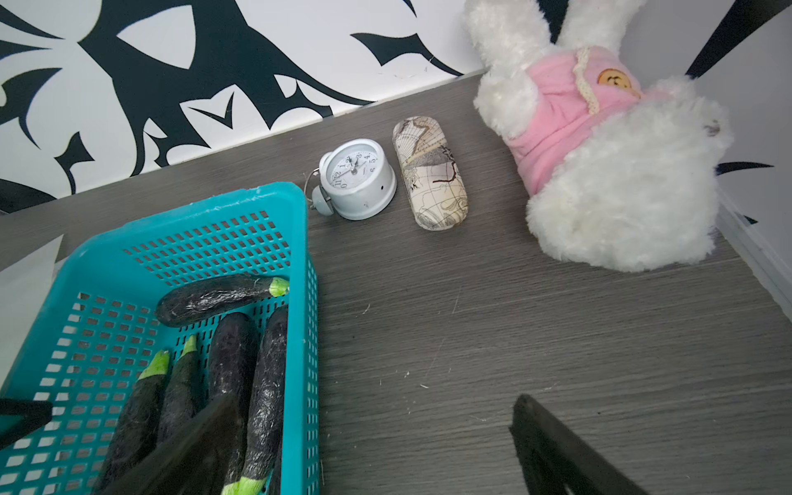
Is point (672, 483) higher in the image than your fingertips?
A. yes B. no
B
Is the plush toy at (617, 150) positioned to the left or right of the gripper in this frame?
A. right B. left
A
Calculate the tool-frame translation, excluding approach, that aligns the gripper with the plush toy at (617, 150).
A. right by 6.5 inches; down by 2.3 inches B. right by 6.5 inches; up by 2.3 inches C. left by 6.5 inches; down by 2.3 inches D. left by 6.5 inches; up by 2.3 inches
B
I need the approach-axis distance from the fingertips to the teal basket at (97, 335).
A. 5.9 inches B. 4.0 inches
A
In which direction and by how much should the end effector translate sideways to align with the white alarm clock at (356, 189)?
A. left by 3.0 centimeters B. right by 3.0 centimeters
A
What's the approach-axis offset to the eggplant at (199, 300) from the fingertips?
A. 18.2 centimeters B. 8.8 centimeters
A
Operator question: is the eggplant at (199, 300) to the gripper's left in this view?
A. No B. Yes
B
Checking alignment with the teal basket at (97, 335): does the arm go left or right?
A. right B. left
B
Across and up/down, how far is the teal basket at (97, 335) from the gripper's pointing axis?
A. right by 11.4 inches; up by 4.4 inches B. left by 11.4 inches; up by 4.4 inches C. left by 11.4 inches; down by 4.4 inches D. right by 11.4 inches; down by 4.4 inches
C
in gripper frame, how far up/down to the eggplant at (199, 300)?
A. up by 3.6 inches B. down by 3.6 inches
B
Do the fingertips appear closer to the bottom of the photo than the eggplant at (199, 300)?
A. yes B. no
A
